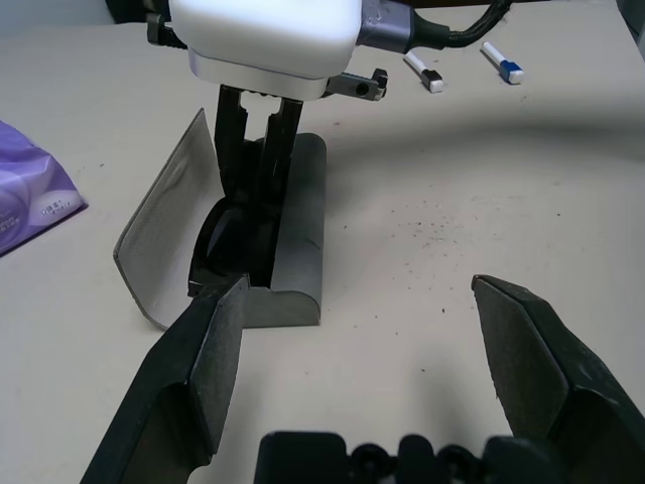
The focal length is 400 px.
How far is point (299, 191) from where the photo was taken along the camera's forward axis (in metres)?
0.230

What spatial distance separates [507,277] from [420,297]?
0.146ft

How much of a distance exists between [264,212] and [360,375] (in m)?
0.099

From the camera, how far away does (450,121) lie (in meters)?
0.325

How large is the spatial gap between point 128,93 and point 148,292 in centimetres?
40.0

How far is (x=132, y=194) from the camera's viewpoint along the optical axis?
30.2 cm

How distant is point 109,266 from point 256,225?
4.12 inches

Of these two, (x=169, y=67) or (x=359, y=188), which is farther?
(x=169, y=67)

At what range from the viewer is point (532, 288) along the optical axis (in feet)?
0.614

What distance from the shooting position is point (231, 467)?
0.145 m

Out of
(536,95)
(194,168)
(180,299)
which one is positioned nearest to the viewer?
(180,299)

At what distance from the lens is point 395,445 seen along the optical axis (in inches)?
5.63

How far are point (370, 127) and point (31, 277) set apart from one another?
268mm

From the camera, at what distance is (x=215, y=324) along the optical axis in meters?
0.093

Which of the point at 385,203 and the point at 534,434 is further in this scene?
the point at 385,203

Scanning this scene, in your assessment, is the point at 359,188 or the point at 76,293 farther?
the point at 359,188

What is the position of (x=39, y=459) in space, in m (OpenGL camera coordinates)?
(-0.113, -0.085, -0.155)

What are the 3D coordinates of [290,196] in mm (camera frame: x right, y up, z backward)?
(-19, 29, -226)

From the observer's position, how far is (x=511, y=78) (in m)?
0.360

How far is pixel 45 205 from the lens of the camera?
0.269 m

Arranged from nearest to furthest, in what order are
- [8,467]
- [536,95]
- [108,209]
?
[8,467] < [108,209] < [536,95]

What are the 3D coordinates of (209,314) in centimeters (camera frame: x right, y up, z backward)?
(-2.7, -1.6, -9.4)
